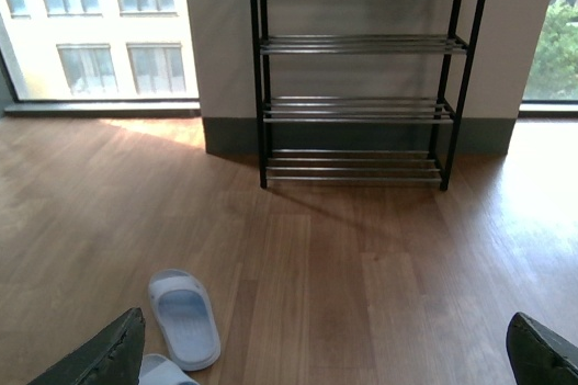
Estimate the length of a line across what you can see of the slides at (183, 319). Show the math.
True size ≈ 9.3 cm
Opposite edges: (160, 327), (212, 310)
Apparent size = √((212 − 160)² + (327 − 310)²) = 55 px
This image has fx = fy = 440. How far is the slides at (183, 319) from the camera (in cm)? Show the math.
Depth = focal length × true size ÷ apparent size = 440 × 9.3 ÷ 55 = 74.4 cm
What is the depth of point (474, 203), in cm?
110.9
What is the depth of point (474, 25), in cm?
102.8
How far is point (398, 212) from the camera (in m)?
1.079
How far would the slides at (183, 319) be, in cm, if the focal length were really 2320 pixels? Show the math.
Depth = focal length × true size ÷ apparent size = 2320 × 9.3 ÷ 55 = 392.3 cm
